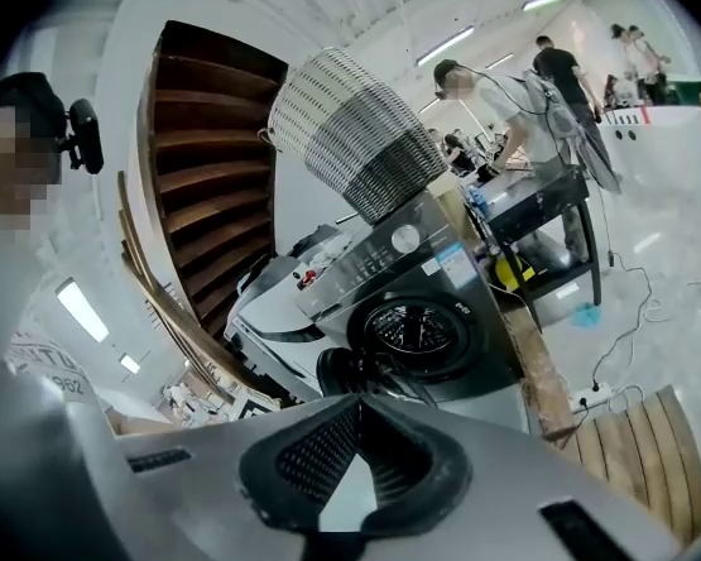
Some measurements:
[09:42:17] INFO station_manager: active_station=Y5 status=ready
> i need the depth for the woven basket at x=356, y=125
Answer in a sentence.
Measured from the camera, the woven basket at x=356, y=125 is 38.4 cm away.
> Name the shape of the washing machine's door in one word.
Round
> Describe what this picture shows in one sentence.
A fisheye view of a busy indoor workspace shows a woven basket on top of a grey washing machine, with a dark wooden staircase behind it and several people around the room.
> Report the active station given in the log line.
The active station is Y5.
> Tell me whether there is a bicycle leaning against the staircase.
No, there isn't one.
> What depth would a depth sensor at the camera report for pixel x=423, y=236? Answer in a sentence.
Relative to the camera, pixel x=423, y=236 sits at a depth of 42.6 cm.
